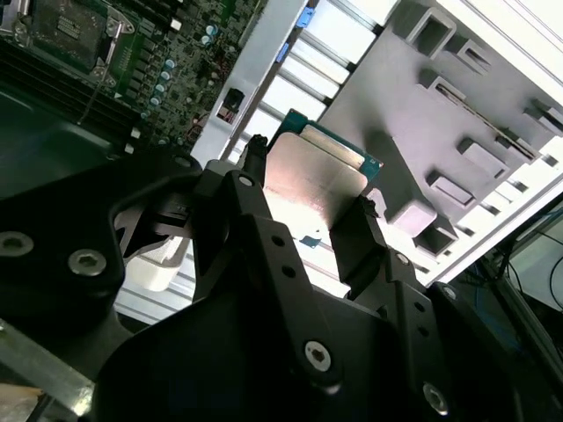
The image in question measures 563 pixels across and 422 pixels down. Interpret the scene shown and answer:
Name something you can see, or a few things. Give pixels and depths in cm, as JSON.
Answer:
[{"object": "cpu", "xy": [317, 181], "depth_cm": 14.4}]

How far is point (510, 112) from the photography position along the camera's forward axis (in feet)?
1.151

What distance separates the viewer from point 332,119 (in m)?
0.365

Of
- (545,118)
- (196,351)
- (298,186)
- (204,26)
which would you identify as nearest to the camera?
(196,351)

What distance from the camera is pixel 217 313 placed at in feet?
0.231

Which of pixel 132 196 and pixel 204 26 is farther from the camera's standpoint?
pixel 204 26

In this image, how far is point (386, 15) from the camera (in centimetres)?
31.4

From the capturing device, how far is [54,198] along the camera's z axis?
0.073m

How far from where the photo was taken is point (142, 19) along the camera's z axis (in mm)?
305

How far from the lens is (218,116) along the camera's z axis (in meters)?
0.199

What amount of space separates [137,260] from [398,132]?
0.283 meters

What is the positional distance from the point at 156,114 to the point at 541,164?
1.395 ft

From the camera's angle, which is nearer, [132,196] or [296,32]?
[132,196]

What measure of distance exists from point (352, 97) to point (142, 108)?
211 mm

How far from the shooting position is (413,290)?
9.9 centimetres

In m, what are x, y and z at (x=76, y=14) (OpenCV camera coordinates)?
(-0.179, -0.171, 0.303)

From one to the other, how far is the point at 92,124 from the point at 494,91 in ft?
1.338

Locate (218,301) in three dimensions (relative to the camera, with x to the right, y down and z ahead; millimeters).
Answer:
(-13, 19, 74)
